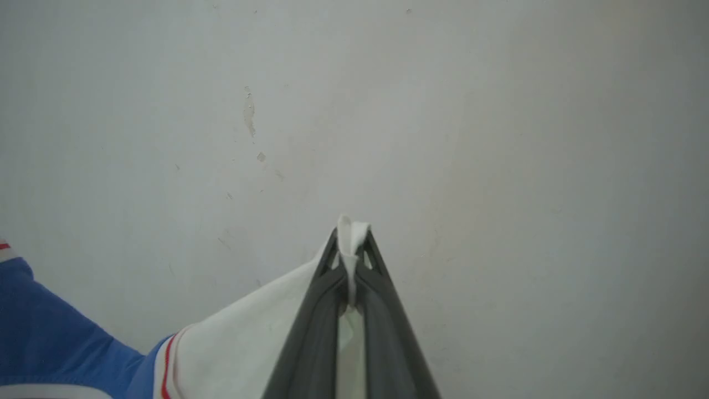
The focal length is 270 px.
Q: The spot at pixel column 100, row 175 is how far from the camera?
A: Close to 574 millimetres.
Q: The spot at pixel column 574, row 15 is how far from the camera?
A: Close to 402 millimetres.
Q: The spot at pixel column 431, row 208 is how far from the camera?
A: Close to 452 millimetres.
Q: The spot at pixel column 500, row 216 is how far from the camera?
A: Close to 433 millimetres.
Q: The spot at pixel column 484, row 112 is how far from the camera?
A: Close to 427 millimetres.
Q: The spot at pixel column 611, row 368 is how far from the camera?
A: Close to 421 millimetres.
